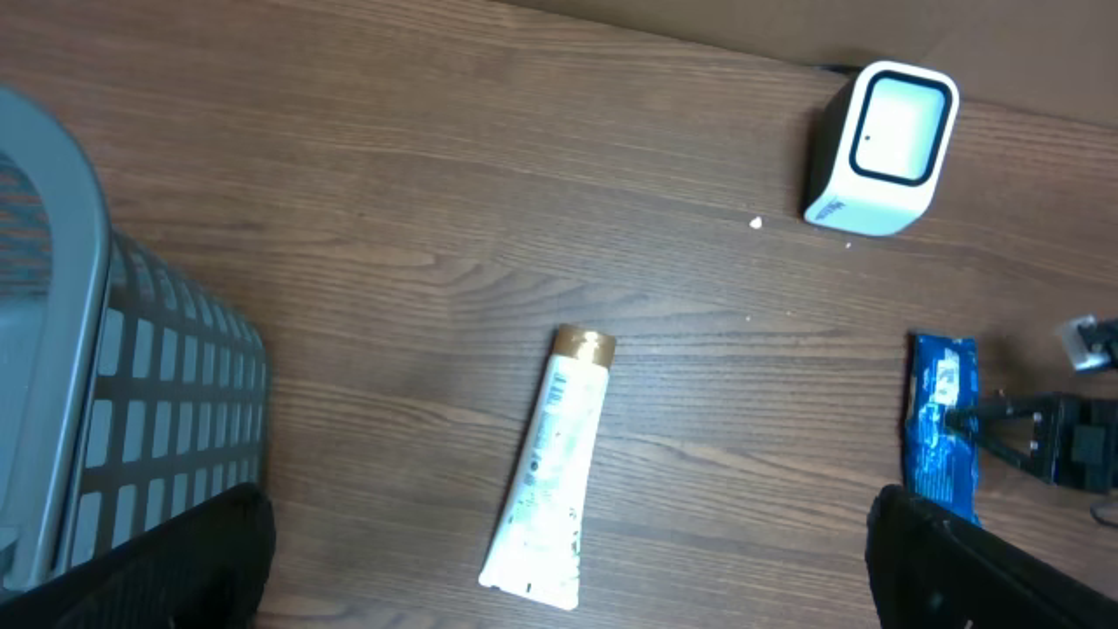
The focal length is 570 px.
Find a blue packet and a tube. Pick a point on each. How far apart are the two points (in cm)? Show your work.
Blue packet: pixel (937, 453), depth ≈ 47.1 cm
Tube: pixel (530, 568), depth ≈ 43.3 cm
Difference across the image ≈ 34.8 cm
Depth difference = 47.1 − 43.3 = 3.8 cm
Total distance = √(difference across the image² + depth difference²) = √(34.8² + 3.8²) = 35.0 cm
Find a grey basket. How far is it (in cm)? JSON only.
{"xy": [133, 360], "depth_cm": 24.1}
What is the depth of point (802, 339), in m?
0.502
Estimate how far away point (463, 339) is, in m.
0.478
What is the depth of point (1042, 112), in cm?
55.9
